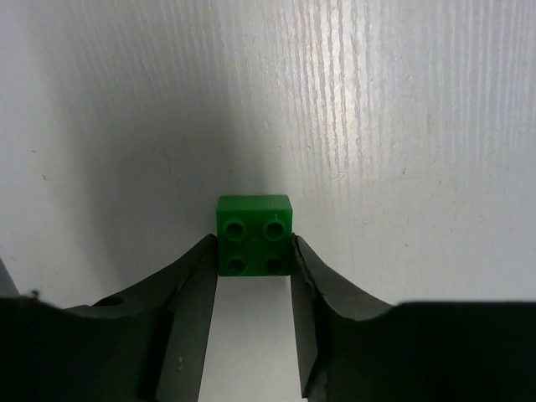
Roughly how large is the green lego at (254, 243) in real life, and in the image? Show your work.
Real size ≈ 3.5 cm
Opposite edges: (253, 196), (255, 276)
Size in pixels = √((255 − 253)² + (276 − 196)²) = 80 px
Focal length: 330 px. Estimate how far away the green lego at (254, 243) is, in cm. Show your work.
Depth = focal length × real size ÷ size in pixels = 330 × 3.5 ÷ 80 = 14.4 cm
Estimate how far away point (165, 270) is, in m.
0.101
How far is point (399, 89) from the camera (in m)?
0.140
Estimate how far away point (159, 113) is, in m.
0.139
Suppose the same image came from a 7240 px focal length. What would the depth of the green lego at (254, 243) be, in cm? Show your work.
Depth = focal length × real size ÷ size in pixels = 7240 × 3.5 ÷ 80 = 316.8 cm
